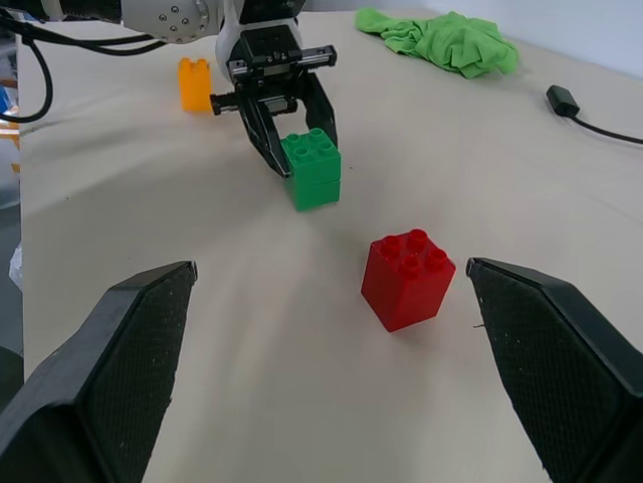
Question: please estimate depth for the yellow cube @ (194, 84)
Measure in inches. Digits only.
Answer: 14.7

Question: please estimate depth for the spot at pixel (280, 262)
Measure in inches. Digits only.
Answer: 9.5

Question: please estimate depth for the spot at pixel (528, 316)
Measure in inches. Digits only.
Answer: 3.1

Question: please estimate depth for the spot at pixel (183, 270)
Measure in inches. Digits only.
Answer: 3.8

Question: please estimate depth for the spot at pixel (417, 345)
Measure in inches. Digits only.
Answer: 7.8

